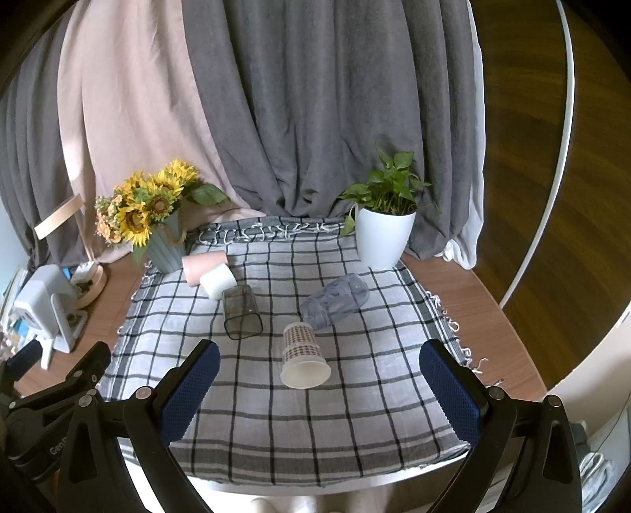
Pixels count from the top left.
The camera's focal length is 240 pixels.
Is it correct to say that the pink cup at (198, 264) sits nearer to the camera than the white cup at (305, 369)?
A) yes
B) no
B
Which side of the pink cup at (198, 264) is the midpoint between the pink cup at (198, 264) and the white cup at (305, 369), right or left?
A) left
B) right
B
Which image direction, right or left, takes a centred tool toward the pink cup at (198, 264)?
A) right
B) left
B
